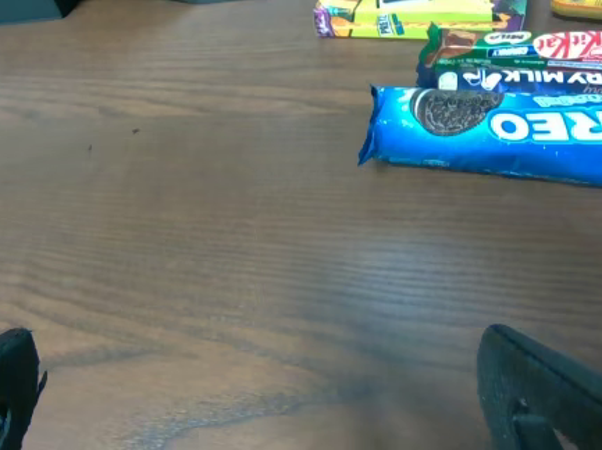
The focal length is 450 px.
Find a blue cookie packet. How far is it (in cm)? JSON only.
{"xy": [598, 139], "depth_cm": 21.4}
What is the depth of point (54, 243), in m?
0.295
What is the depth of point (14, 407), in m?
0.087
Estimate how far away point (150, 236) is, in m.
0.281
